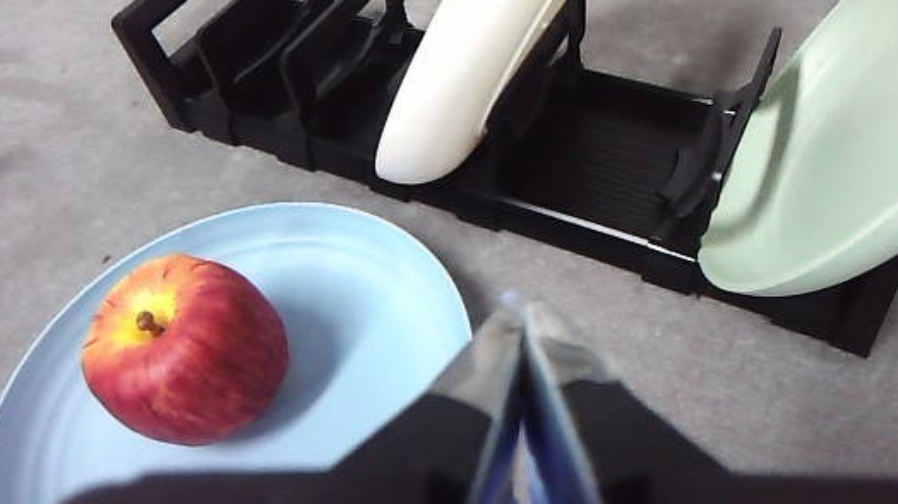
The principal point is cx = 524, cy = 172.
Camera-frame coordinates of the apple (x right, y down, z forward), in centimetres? -12.2, 6.8, 28.1
